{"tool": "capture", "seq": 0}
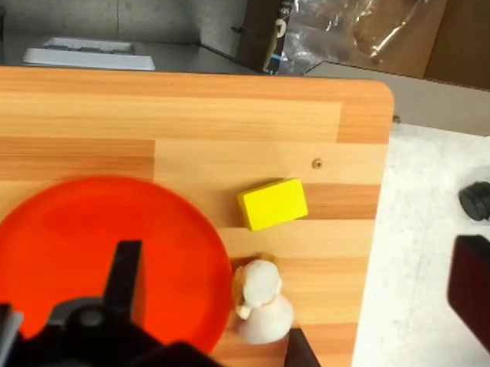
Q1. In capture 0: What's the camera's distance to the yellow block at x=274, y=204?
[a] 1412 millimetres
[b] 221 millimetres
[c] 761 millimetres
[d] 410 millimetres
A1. [d]

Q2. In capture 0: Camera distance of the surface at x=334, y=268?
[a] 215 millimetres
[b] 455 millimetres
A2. [b]

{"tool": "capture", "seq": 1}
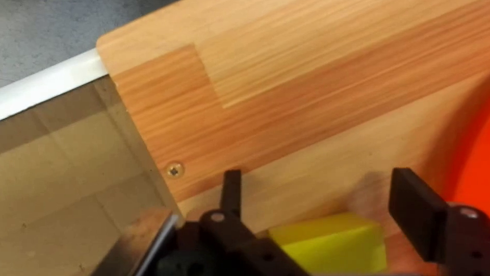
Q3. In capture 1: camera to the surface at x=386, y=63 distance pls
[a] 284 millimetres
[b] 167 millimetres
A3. [b]

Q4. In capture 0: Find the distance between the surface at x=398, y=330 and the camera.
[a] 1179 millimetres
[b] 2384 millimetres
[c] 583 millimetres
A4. [a]

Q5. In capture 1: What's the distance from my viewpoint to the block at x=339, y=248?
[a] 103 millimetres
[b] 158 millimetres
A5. [b]

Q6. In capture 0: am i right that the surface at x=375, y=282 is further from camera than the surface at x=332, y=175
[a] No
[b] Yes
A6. [b]

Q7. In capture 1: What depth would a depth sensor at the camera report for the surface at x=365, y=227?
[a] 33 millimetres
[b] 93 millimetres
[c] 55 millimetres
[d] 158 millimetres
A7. [d]

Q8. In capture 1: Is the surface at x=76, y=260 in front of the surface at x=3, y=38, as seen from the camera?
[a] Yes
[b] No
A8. [a]

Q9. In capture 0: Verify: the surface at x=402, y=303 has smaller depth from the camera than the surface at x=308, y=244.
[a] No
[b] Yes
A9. [a]

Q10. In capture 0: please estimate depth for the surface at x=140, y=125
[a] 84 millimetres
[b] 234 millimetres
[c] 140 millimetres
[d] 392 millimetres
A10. [d]

